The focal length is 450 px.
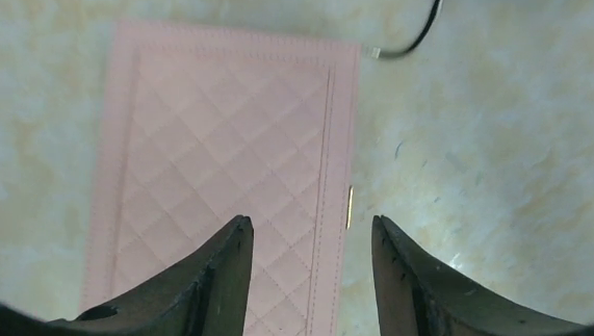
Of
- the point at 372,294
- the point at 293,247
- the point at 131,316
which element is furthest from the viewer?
the point at 372,294

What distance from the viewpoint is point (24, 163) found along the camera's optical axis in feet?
1.334

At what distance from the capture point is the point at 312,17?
0.418 metres

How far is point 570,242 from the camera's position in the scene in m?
0.409

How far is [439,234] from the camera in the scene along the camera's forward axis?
1.339 feet

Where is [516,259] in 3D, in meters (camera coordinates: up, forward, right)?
(-0.085, 0.408, 0.204)

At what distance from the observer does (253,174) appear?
1.228 feet

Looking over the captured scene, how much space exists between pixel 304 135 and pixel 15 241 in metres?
0.273

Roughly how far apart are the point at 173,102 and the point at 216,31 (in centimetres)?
6.9

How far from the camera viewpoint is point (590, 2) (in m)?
0.423

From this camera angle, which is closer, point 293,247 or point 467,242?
point 293,247

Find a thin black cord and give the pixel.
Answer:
[435,10]

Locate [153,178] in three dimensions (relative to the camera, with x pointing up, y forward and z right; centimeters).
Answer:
(-0.9, 38.0, -12.0)

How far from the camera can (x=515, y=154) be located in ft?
1.357

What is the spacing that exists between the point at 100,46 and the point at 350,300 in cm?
32.3

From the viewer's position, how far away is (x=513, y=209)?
410 millimetres

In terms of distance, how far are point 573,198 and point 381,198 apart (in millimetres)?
183

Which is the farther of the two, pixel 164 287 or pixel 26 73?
pixel 26 73
